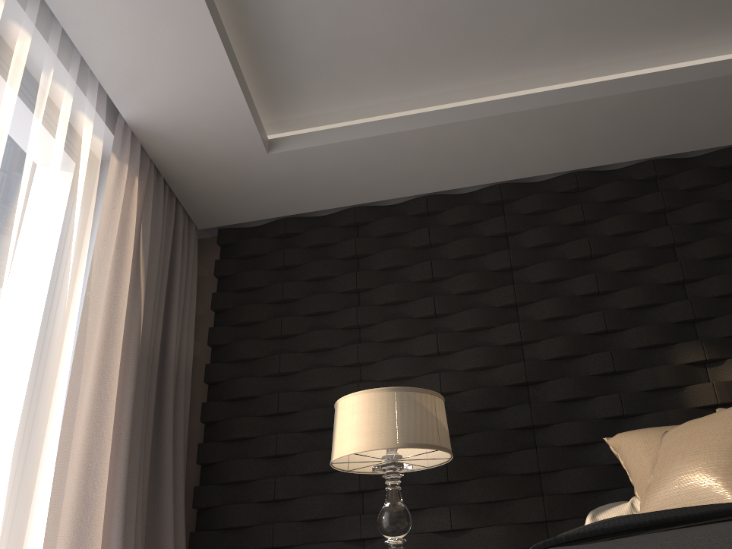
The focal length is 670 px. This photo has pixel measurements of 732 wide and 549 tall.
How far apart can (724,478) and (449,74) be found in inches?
82.1

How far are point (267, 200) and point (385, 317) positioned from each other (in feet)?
2.97

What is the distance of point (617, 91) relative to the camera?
9.49 ft

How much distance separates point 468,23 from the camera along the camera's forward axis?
2.77 m

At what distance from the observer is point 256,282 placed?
3.65 meters

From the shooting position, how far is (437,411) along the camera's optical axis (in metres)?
2.50

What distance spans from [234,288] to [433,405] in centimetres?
158

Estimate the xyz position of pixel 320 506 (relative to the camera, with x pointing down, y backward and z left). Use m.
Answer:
(1.03, -3.03, 0.20)

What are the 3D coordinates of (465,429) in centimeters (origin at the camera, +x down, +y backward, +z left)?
(70, -301, -45)

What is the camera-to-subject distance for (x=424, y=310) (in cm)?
330

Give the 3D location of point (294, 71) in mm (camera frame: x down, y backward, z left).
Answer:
(-907, -3031, 316)

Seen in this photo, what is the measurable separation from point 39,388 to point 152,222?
1.11m

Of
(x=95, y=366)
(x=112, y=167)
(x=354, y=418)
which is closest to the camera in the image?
(x=354, y=418)

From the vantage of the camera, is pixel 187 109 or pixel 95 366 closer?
pixel 95 366

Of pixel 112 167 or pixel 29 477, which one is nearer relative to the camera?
pixel 29 477

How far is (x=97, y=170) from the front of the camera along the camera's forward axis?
2.85m

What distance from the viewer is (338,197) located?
362cm

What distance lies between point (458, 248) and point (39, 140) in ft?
6.17

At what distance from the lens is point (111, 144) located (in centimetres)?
321

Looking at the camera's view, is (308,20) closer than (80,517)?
No

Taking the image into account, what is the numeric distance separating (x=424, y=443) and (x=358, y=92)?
166cm

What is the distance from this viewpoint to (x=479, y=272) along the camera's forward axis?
3306 mm

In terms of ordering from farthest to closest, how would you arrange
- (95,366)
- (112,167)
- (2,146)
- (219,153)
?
1. (219,153)
2. (112,167)
3. (95,366)
4. (2,146)
